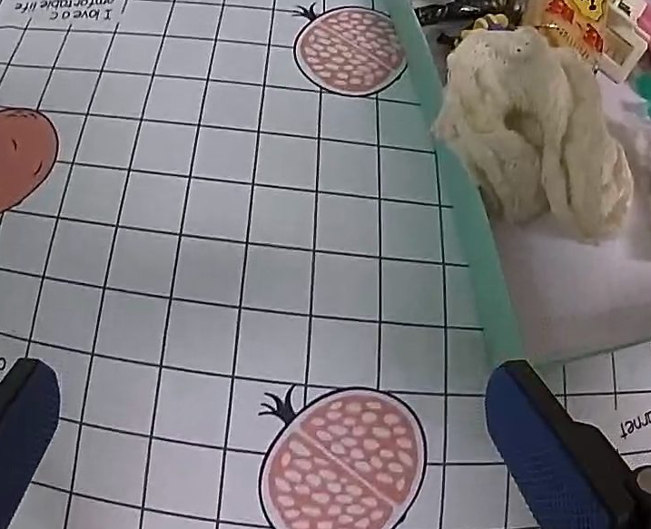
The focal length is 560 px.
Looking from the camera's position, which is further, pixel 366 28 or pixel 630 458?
pixel 366 28

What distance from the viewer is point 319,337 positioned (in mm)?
229

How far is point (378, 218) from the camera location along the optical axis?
0.253 meters

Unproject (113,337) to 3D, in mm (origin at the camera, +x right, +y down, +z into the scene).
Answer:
(-86, 31, 217)

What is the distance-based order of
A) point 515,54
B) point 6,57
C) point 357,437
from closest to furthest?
point 357,437, point 515,54, point 6,57

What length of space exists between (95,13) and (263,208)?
0.532ft

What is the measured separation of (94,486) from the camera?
0.194 metres

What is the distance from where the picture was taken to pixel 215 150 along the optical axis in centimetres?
25.6

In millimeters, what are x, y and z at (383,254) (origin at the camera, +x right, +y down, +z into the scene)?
(26, -4, 246)

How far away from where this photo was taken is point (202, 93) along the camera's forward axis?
0.875ft

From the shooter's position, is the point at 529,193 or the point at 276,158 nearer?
the point at 529,193

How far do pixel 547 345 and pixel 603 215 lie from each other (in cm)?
6.3

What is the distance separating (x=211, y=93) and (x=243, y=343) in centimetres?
12.8

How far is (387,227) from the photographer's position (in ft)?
0.825

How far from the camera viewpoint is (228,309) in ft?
0.749

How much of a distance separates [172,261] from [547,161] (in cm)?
16.6

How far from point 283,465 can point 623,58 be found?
294 mm

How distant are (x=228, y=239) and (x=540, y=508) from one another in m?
0.178

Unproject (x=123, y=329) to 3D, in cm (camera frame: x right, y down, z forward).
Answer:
(-8.2, 2.8, 21.9)

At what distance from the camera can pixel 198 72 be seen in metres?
0.272

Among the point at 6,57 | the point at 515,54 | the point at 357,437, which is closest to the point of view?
the point at 357,437

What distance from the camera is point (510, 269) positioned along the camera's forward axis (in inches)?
9.83

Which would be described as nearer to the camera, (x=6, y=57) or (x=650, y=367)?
(x=650, y=367)
